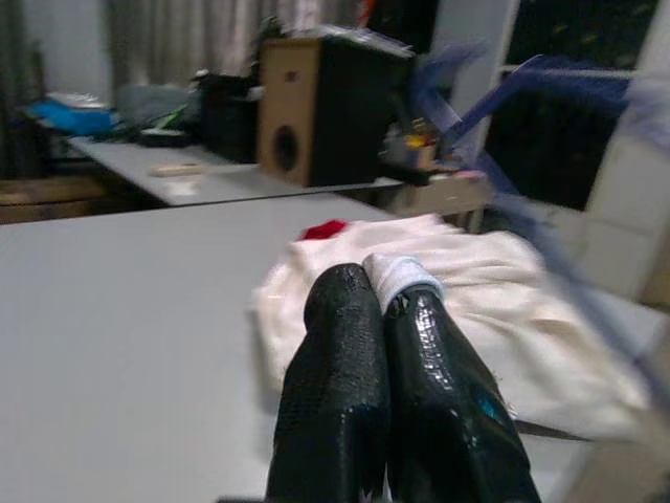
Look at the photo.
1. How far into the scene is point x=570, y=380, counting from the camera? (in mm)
363 mm
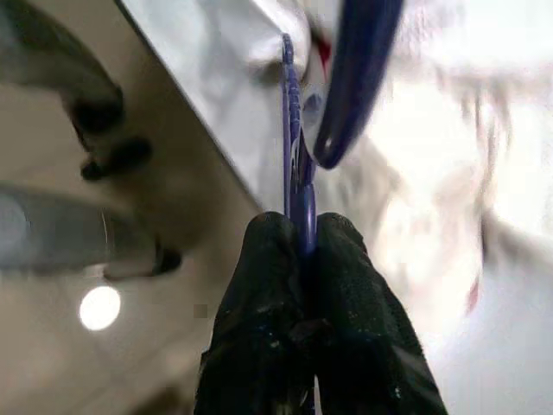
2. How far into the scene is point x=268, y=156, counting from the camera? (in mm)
256 mm
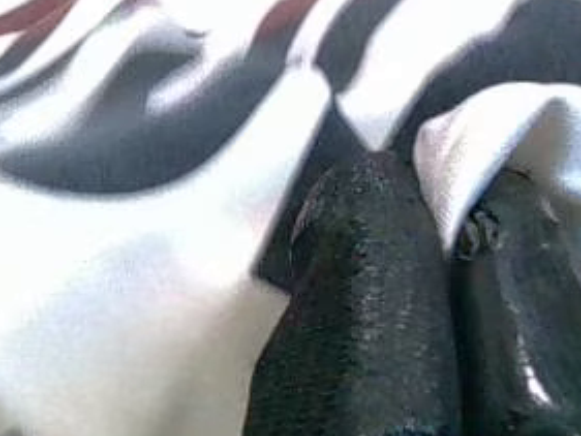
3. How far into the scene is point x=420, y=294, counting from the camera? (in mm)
67 mm
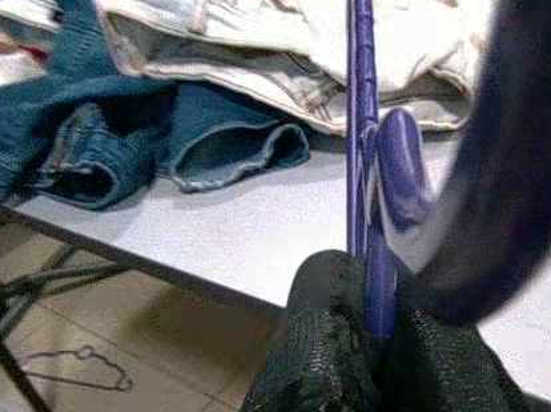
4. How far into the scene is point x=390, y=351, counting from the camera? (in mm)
69 mm
